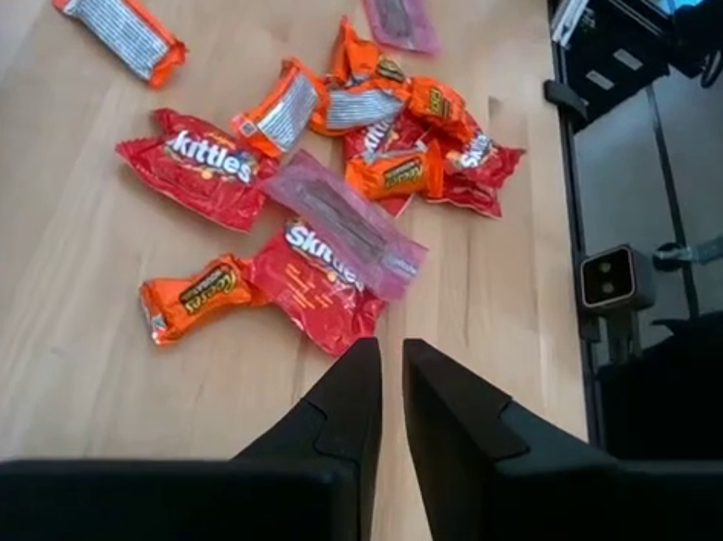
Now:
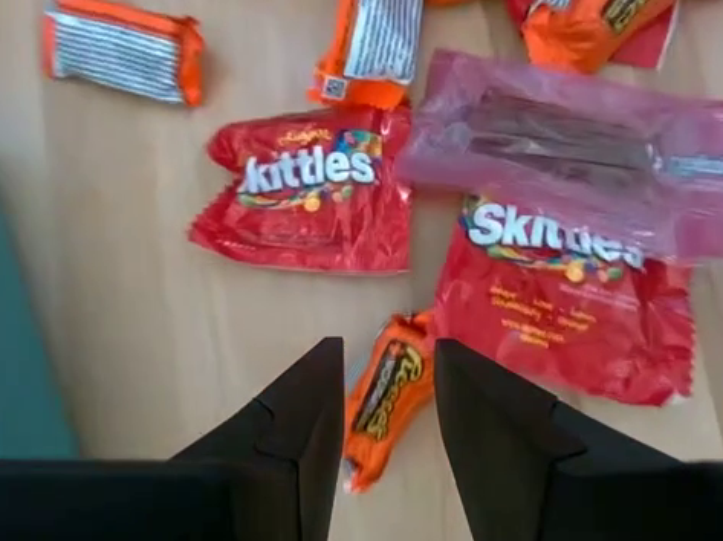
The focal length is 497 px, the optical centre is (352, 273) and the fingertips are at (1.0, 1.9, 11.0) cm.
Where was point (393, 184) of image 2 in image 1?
[257, 190]
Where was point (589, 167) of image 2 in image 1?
[354, 236]
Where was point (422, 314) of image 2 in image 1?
[244, 259]
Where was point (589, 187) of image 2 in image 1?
[351, 246]
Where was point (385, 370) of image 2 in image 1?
[213, 275]
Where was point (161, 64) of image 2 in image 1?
[150, 52]
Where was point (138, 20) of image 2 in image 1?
[151, 23]
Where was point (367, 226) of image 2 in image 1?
[233, 202]
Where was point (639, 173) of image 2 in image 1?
[374, 251]
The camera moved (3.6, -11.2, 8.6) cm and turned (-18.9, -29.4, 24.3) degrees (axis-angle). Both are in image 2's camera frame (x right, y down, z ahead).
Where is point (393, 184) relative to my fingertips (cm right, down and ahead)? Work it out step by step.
Same point in image 1: (257, 190)
Lens distortion: small
Corrected for the turn = (257, 190) rotated by (18.9, 29.4, -24.3) degrees = (448, 0)
Disparity in y = 0 - 184 = -184 px
Pixels from centre = 0 - 273 = -273 px
Depth = (focal length * move down - pixels from centre * move ahead) / disparity = (497 * (-11.2) - (-273) * 8.6) / (-184) = (-5566.4 - (-2347.8)) / (-184) = -3218.6 / (-184) = 17.5 cm
Right of the camera = (x - centre x) * depth / focal length = (393 - 352) * 17.5 / 497 = 1.4 cm
Down from the camera = (y - centre y) * depth / focal length = (184 - 273) * 17.5 / 497 = -3.1 cm
From the fingertips = (right, down, depth) - fingertips = (1.4, -3.1, 17.5) - (1.0, 1.9, 11.0) = (0.4, -5.0, 6.5) cm
Is that point where the fingertips would close? no
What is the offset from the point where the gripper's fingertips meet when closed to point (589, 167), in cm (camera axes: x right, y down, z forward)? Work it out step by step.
Same point in image 1: (354, 236)
Lens distortion: small
Corrected for the turn = (354, 236) rotated by (18.9, 29.4, -24.3) degrees = (580, -17)
Disparity in y = -17 - 167 = -184 px
Pixels from centre = -17 - 273 = -290 px
Depth = (focal length * move down - pixels from centre * move ahead) / disparity = (497 * (-11.2) - (-290) * 8.6) / (-184) = (-5566.4 - (-2494)) / (-184) = -3072.4 / (-184) = 16.7 cm
Right of the camera = (x - centre x) * depth / focal length = (589 - 352) * 16.7 / 497 = 8.0 cm
Down from the camera = (y - centre y) * depth / focal length = (167 - 273) * 16.7 / 497 = -3.6 cm
From the fingertips = (right, down, depth) - fingertips = (8.0, -3.6, 16.7) - (1.0, 1.9, 11.0) = (7.0, -5.5, 5.7) cm
Is that point where the fingertips would close? no
